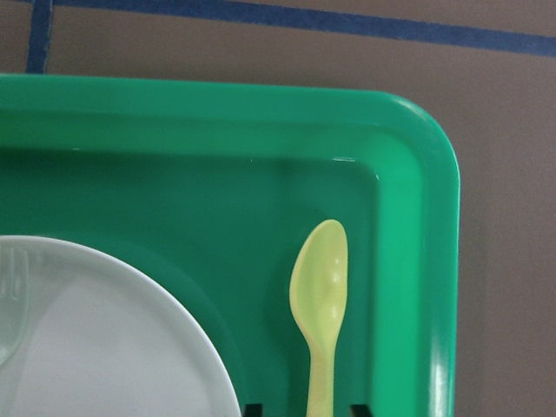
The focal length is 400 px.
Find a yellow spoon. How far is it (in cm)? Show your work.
Position in the image: (319, 275)
Edges: (293, 317), (342, 319)
Span in pixels = √((342 - 293)² + (319 - 317)²) = 49 px
Actual span ≈ 2.2 cm
Distance from the camera = focal length × actual span / span in pixels = 400 × 2.2 / 49 = 18.0 cm
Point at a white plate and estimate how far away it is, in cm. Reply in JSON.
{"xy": [110, 347], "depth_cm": 17.8}
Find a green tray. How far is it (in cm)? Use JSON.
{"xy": [201, 182], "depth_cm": 18.8}
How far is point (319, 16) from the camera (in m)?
0.193
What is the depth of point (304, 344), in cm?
18.9
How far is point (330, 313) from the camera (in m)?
0.173
